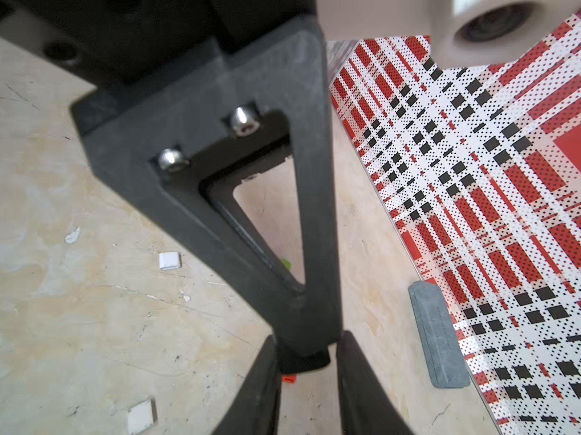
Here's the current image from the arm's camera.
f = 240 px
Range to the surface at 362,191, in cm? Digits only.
56.5
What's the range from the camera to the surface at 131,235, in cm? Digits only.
27.7
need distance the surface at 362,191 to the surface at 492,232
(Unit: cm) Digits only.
26.5
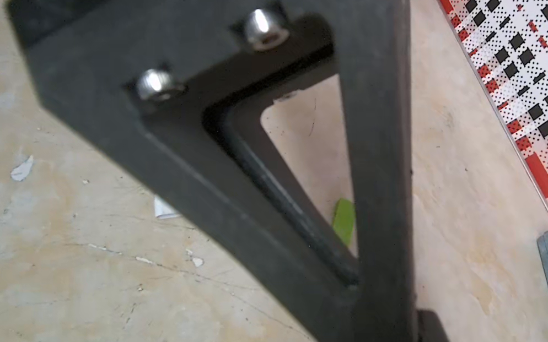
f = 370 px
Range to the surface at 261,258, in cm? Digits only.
7.4
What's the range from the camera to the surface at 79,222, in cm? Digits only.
28.5
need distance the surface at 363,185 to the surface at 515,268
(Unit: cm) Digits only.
43.1
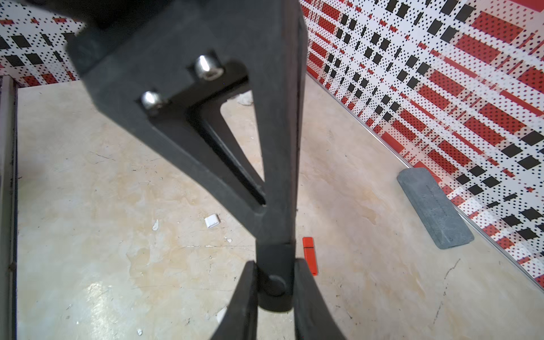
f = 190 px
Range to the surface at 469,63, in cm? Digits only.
37.5
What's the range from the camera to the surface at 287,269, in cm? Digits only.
9.1
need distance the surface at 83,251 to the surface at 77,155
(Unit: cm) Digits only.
17.5
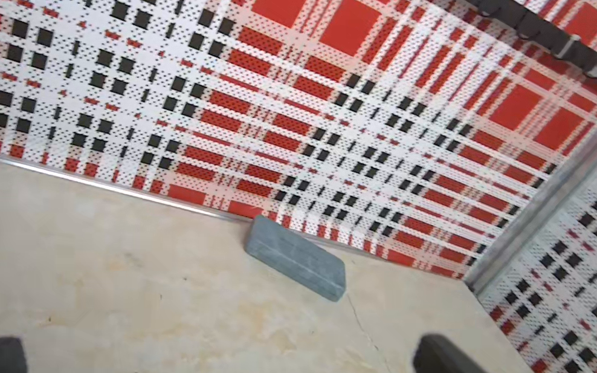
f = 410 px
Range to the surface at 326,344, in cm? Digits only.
59.7
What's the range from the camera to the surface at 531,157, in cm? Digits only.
88.1
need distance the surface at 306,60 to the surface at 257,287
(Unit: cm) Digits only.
31.8
